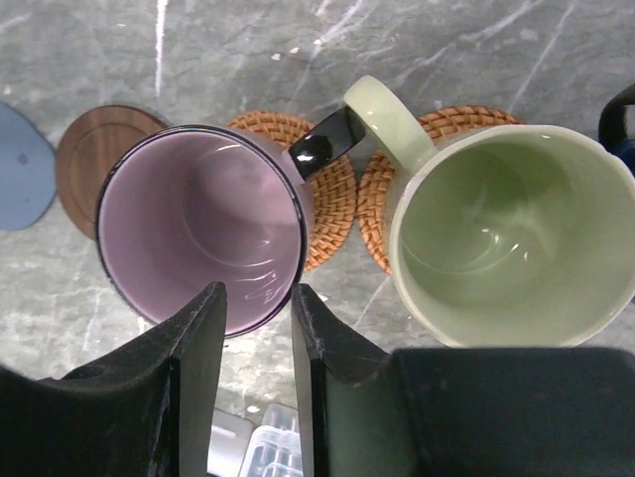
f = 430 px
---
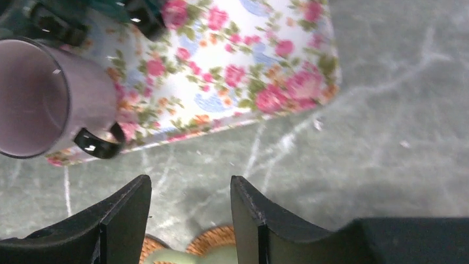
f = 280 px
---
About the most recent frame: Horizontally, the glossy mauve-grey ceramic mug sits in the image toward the left.
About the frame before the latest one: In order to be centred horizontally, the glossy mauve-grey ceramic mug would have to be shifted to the right.
